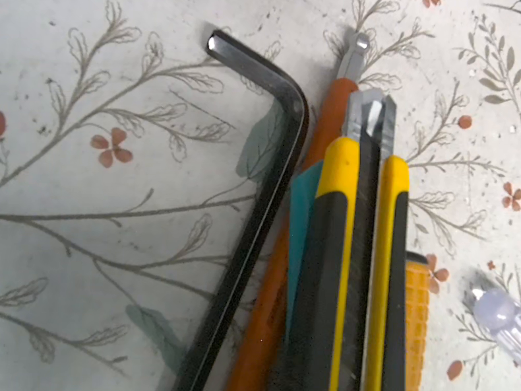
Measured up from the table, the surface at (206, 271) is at 0.0 in.
